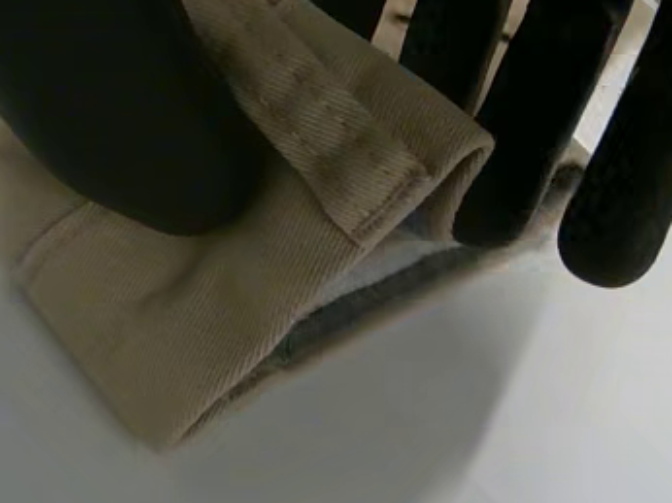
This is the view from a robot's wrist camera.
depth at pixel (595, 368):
8.0 inches.
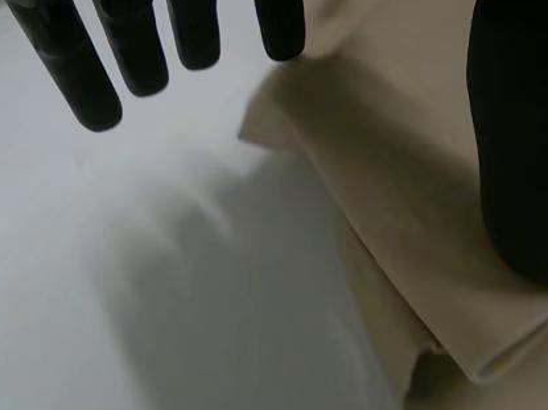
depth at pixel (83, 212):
17.1 inches.
